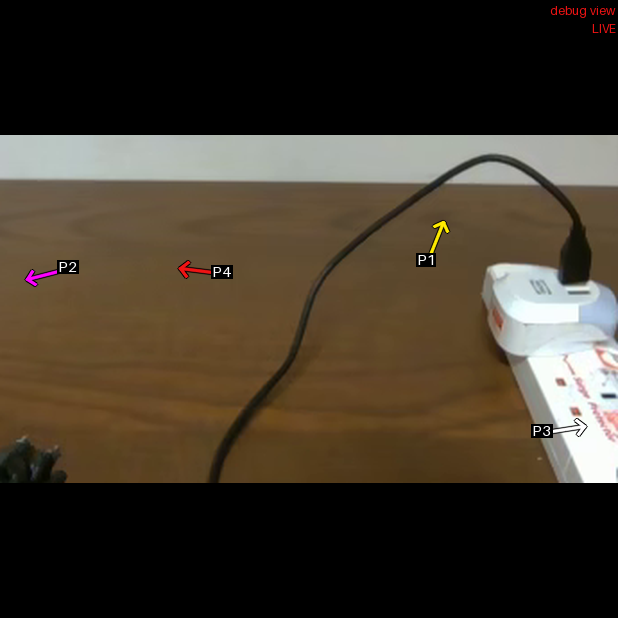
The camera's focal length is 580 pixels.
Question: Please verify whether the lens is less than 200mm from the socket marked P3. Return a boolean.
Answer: False

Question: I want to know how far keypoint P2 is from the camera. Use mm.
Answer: 458mm

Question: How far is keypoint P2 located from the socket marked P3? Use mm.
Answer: 404mm

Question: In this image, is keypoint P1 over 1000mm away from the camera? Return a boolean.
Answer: False

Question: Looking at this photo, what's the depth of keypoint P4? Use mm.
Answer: 469mm

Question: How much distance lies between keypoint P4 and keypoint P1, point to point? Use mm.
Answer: 243mm

